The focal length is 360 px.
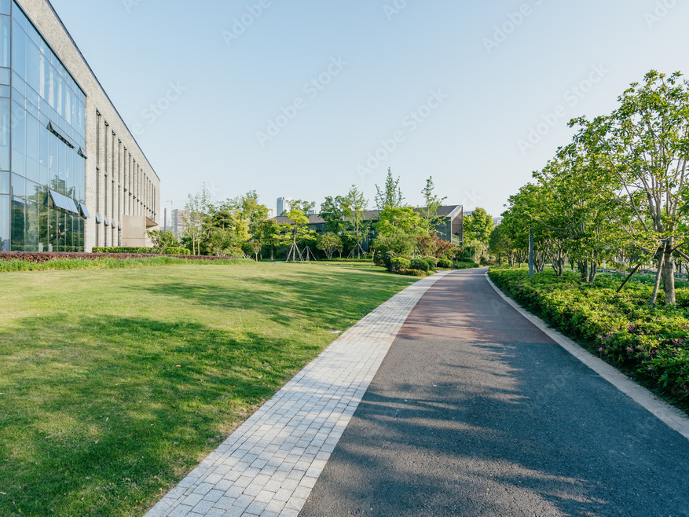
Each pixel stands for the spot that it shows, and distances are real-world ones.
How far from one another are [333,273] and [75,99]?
21.1m

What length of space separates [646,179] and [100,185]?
3470 centimetres

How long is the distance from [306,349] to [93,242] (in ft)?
90.8

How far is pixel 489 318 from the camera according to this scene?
35.4ft

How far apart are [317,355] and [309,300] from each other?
5809mm

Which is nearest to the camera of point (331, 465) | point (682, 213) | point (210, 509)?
point (210, 509)

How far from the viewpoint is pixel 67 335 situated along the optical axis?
613cm

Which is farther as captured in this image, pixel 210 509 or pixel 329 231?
pixel 329 231

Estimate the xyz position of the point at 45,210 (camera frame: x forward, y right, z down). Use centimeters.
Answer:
(1971, -1618, -257)

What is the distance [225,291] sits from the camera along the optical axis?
12.6m

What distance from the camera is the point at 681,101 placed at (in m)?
8.95

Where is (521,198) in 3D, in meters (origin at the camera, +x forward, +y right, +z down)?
(18.43, 9.07, -3.07)

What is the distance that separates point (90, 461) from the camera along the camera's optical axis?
3.17 m

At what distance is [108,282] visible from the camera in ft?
39.6

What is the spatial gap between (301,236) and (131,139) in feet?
79.3

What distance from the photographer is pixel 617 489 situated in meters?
3.01

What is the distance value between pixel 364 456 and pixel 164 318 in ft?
19.9

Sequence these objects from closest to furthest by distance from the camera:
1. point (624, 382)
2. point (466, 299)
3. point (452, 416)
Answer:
1. point (452, 416)
2. point (624, 382)
3. point (466, 299)

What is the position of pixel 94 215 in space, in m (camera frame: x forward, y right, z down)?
(27.94, -19.22, -3.29)

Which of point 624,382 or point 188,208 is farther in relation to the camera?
point 188,208

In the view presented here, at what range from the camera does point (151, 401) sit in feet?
14.3

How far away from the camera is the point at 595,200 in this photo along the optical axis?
1121 centimetres
